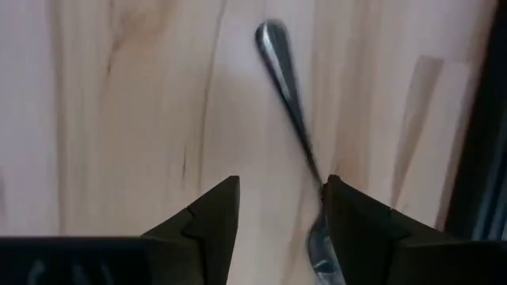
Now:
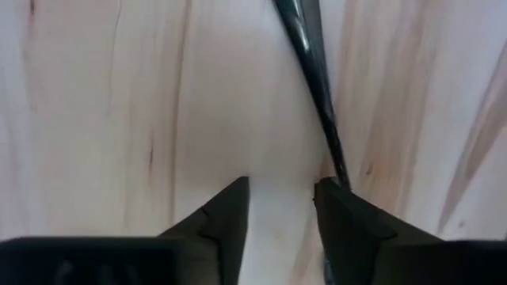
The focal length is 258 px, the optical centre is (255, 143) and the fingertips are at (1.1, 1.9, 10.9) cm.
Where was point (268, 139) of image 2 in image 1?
[265, 151]
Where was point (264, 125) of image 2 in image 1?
[261, 141]
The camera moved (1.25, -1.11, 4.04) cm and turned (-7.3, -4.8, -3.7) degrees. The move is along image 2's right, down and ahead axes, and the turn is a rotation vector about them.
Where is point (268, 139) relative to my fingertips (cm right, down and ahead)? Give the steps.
In image 1: (265, 151)
Lens distortion: small
With the camera's turn undone = (265, 151) rotated by (7.3, 4.8, 3.7) degrees = (287, 119)
Parallax in y = 119 - 139 = -20 px
Pixels from centre = 119 - 143 = -24 px
Depth = (focal length · move down - pixels from centre · move ahead) / parallax = (258 · (-1.11) - (-24) · 4.04) / (-20) = (-286.38 - (-96.96)) / (-20) = -189.42 / (-20) = 9.5 cm
Right of the camera = (x - centre x) · depth / focal length = (268 - 255) · 9.5 / 258 = 0.5 cm
Down from the camera = (y - centre y) · depth / focal length = (139 - 143) · 9.5 / 258 = -0.1 cm
From the fingertips = (right, down, depth) - fingertips = (0.5, -0.1, 9.5) - (1.1, 1.9, 10.9) = (-0.6, -2.0, -1.4) cm
Between the fingers? no
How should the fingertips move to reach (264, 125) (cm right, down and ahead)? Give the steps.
In image 1: (261, 141)
Lens distortion: small
With the camera's turn undone = (261, 141) rotated by (7.3, 4.8, 3.7) degrees = (284, 109)
Parallax in x = 284 - 264 = 20 px
Pixels from centre = 284 - 255 = 29 px
Depth = (focal length · move right - pixels from centre · move ahead) / parallax = (258 · 1.25 - 29 · 4.04) / 20 = (322.5 - 117.16) / 20 = 205.34 / 20 = 10.3 cm
Right of the camera = (x - centre x) · depth / focal length = (264 - 255) · 10.3 / 258 = 0.4 cm
Down from the camera = (y - centre y) · depth / focal length = (125 - 143) · 10.3 / 258 = -0.7 cm
From the fingertips = (right, down, depth) - fingertips = (0.4, -0.7, 10.3) - (1.1, 1.9, 10.9) = (-0.7, -2.6, -0.6) cm
Between the fingers? no
